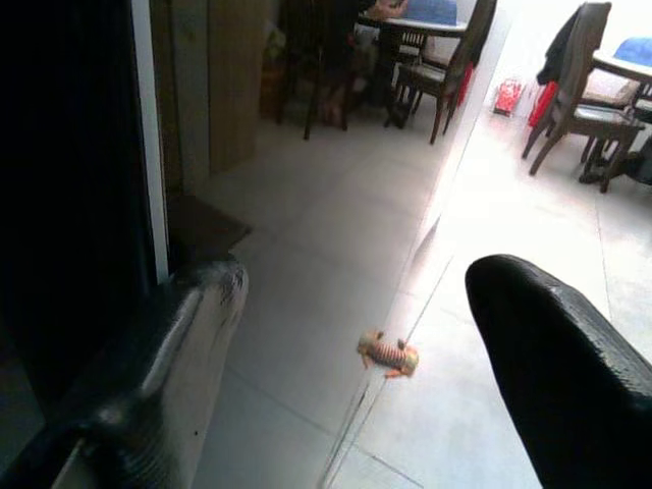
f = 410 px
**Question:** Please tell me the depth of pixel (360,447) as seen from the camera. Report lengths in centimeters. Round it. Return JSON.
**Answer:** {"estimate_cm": 88}

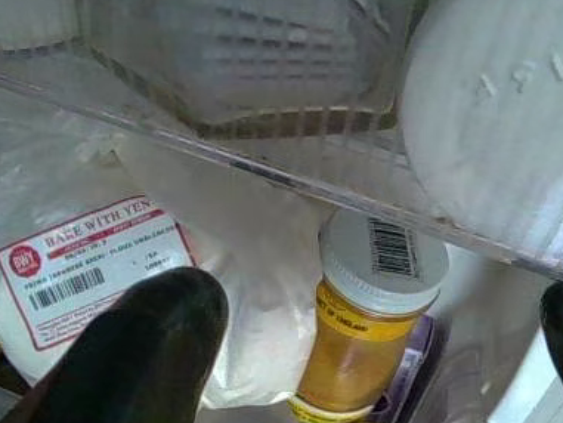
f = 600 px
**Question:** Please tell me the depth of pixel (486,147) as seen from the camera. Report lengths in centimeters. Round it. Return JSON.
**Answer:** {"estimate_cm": 7}

